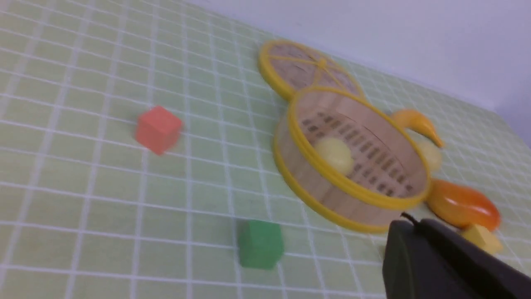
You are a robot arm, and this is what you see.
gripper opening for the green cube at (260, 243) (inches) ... 2
